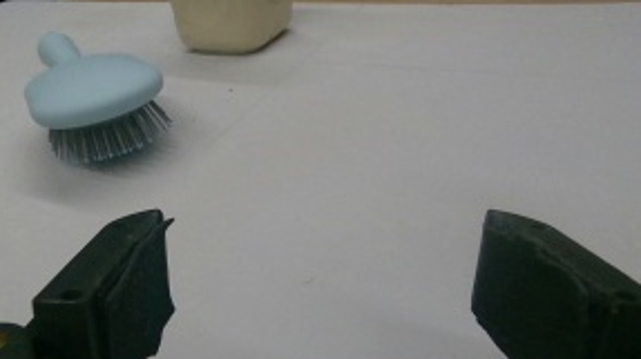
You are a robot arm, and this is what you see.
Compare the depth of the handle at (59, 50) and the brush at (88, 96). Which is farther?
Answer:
The handle is more distant.
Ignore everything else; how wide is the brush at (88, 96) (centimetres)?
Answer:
Approximately 7.4 cm.
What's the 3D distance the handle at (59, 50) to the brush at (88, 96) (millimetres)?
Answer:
Roughly 106 mm in a straight line.
